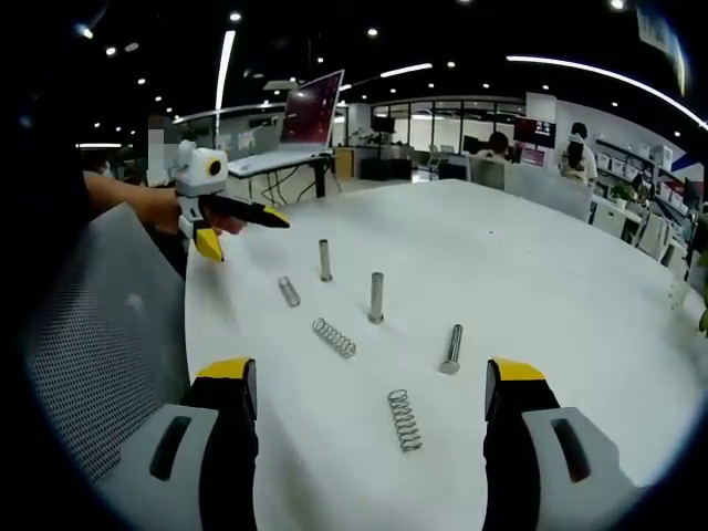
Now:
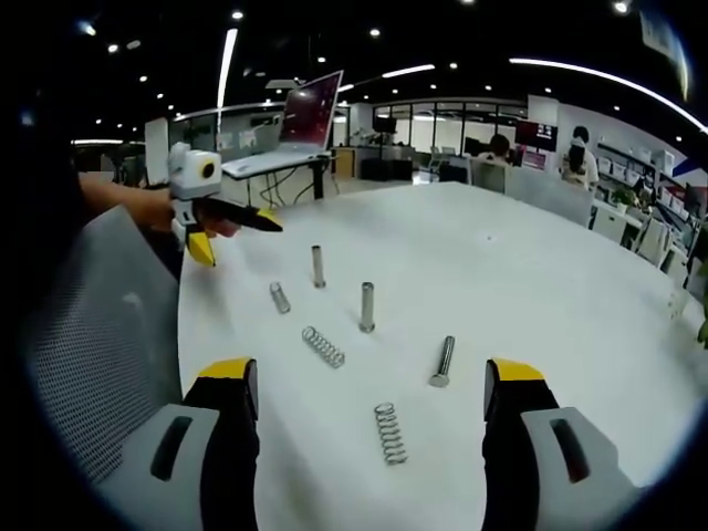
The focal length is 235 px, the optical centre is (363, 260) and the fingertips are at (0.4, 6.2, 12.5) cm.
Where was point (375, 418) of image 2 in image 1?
[389, 405]
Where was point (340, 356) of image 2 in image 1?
[351, 346]
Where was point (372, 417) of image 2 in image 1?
[385, 404]
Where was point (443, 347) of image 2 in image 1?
[451, 335]
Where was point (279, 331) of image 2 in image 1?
[288, 324]
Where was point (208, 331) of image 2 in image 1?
[214, 326]
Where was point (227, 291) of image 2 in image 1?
[233, 287]
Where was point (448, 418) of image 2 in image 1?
[459, 404]
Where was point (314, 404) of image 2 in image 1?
[327, 394]
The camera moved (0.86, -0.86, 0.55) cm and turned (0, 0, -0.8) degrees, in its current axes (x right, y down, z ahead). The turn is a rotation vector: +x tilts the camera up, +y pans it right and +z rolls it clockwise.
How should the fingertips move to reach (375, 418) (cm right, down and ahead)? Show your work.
Match in image 1: (389, 405)
Lens distortion: too large to triangulate
Estimated depth ≈ 15.6 cm
Right of the camera ≈ 1.0 cm
Down from the camera ≈ 12.6 cm
From the fingertips = (right, down, depth) - fingertips = (1.0, 12.6, 15.6) - (0.4, 6.2, 12.5) = (0.6, 6.4, 3.1) cm
Is that point where the fingertips would close? no
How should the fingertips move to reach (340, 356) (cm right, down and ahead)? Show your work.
Match in image 1: (351, 346)
Lens distortion: too large to triangulate
Estimated depth ≈ 20.5 cm
Right of the camera ≈ -2.1 cm
Down from the camera ≈ 9.0 cm
From the fingertips = (right, down, depth) - fingertips = (-2.1, 9.0, 20.5) - (0.4, 6.2, 12.5) = (-2.5, 2.8, 8.0) cm
Is that point where the fingertips would close? no
